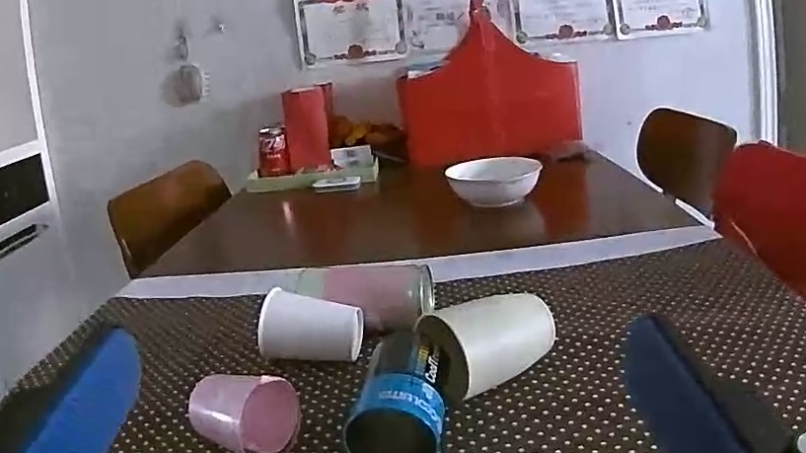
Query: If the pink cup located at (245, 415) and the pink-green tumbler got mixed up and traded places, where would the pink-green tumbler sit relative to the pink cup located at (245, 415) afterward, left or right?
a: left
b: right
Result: a
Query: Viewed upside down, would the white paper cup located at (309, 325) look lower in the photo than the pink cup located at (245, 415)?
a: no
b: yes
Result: b
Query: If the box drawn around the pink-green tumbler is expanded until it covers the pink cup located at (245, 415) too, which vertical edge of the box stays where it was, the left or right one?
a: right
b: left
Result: a
